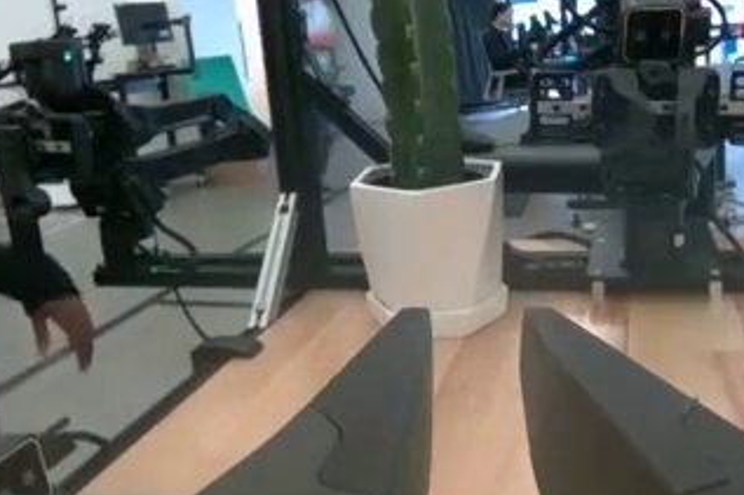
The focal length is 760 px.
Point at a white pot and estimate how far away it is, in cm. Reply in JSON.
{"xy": [428, 231], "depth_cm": 64.3}
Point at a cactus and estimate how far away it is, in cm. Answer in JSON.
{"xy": [407, 17], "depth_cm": 63.5}
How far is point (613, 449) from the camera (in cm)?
7.2
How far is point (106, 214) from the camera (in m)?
0.882
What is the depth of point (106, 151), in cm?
84.0
